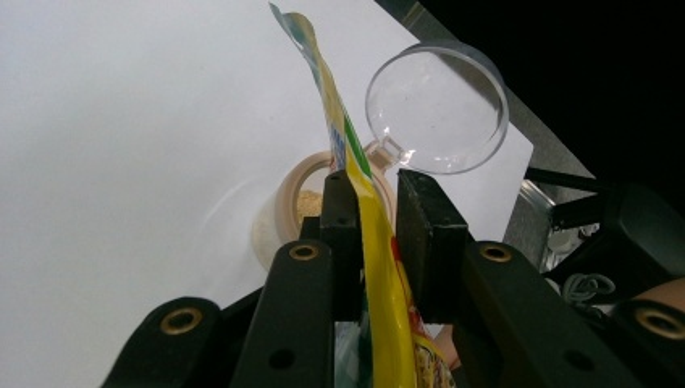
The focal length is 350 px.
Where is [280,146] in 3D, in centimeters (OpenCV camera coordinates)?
(-5.6, -4.3, 31.4)

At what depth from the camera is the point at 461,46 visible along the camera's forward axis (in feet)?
0.56

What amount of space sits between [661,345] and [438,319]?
4.0 cm

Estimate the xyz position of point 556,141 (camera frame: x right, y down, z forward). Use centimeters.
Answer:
(92.9, -23.0, 151.4)

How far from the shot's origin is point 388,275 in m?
0.08

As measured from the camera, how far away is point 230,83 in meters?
0.31

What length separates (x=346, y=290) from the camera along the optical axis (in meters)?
0.09

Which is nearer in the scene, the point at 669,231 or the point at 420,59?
the point at 420,59

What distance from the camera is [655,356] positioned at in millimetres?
55

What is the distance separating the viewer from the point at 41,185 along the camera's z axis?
233 millimetres

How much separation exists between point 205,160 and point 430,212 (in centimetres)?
24.1

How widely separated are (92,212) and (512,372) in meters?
0.27

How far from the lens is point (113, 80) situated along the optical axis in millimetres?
270

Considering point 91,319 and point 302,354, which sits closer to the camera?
point 302,354

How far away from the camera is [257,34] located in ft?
1.10

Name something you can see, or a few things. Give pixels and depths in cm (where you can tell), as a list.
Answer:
- jar (294, 206): 20.6 cm
- bag (367, 210)

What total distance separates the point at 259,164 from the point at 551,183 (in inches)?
57.01
